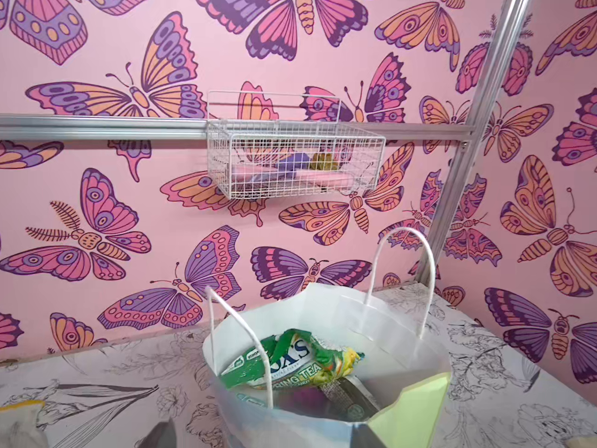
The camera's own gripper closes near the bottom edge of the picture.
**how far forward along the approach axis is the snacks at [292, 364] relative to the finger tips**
19.4 centimeters

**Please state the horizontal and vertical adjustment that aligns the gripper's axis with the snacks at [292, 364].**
3.0 centimeters to the right and 15.5 centimeters down

